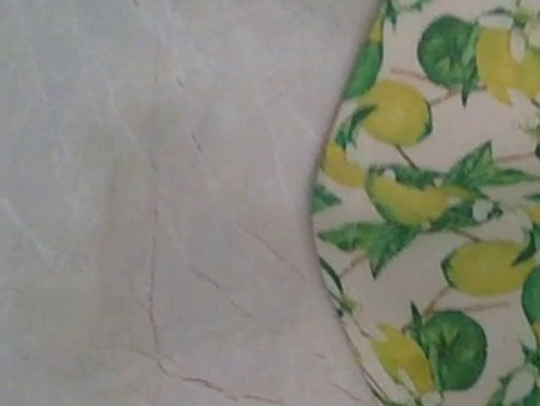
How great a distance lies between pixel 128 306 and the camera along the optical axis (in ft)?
0.634

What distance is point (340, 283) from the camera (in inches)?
7.56

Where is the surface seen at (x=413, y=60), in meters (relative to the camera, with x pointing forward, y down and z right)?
(0.200, -0.040, 0.041)

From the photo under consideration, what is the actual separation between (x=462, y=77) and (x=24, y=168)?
120 mm

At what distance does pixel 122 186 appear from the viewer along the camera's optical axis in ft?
0.627

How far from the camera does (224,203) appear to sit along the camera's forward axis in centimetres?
19.5

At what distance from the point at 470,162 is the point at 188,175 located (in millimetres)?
80

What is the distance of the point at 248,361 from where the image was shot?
19.9 centimetres

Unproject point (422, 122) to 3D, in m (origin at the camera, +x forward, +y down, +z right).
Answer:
(0.200, -0.023, 0.043)

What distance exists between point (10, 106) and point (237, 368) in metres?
0.089

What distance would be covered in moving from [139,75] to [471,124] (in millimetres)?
93

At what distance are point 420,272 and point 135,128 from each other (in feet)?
0.273

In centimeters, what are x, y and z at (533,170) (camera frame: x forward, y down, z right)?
(20.4, -1.0, 7.8)

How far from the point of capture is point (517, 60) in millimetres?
204

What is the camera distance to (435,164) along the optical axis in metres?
0.201

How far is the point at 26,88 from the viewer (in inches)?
7.33

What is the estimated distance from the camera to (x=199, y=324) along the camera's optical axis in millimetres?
196

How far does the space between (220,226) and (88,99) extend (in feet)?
0.151
